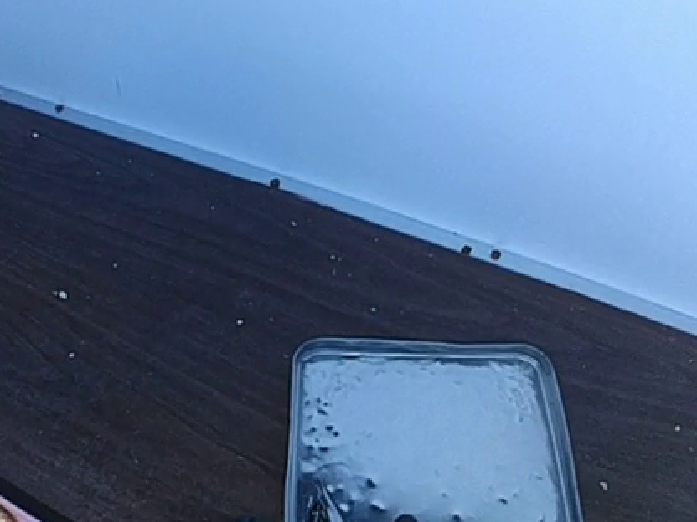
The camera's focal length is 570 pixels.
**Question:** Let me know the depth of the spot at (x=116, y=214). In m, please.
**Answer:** Depth: 0.449 metres.

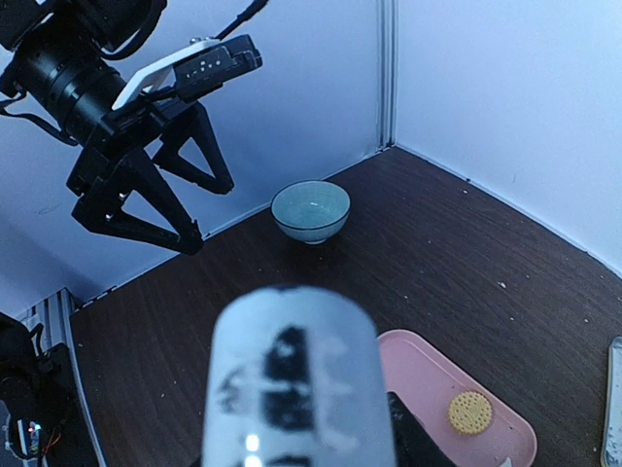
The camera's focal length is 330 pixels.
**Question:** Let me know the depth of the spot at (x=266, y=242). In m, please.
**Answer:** Depth: 0.492 metres.

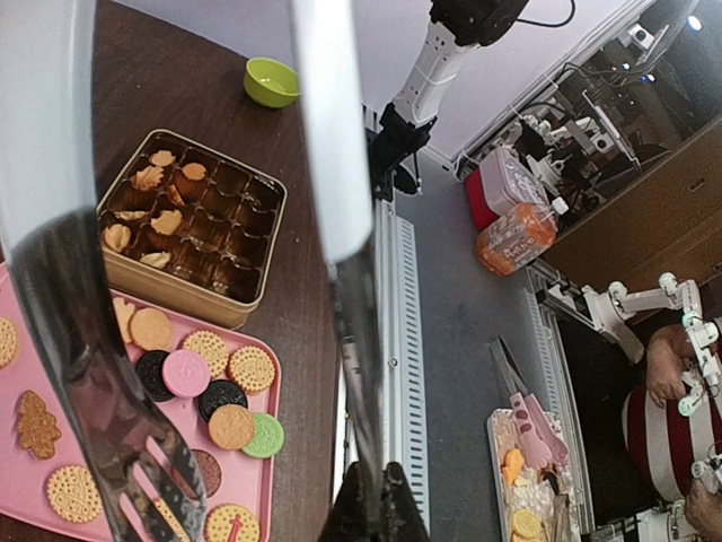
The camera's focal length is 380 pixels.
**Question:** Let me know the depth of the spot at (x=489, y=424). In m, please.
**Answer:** Depth: 0.510 metres.

